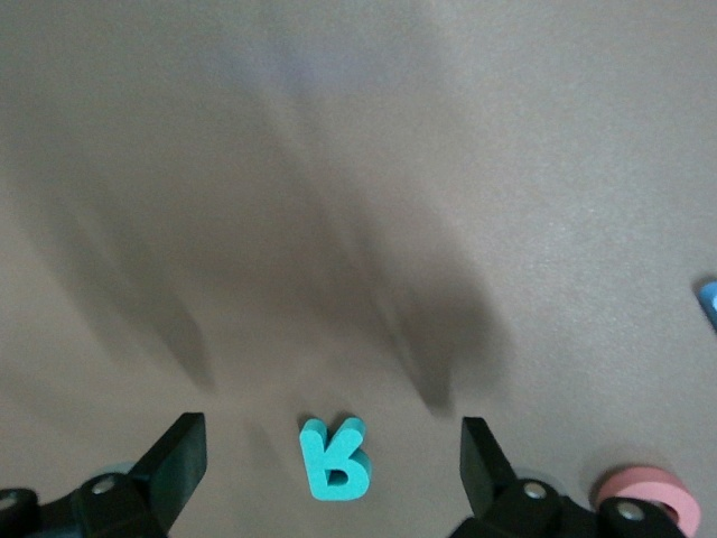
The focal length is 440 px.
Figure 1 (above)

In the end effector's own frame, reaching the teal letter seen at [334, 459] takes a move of one millimetre left, twelve millimetres down and seven millimetres forward.
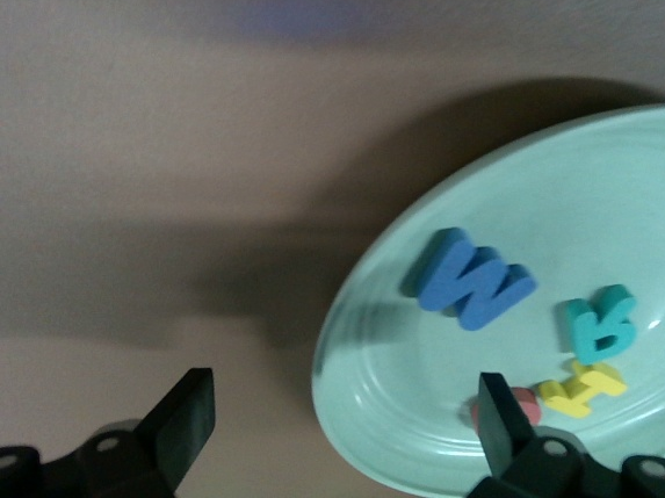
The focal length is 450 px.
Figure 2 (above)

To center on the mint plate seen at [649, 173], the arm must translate right.
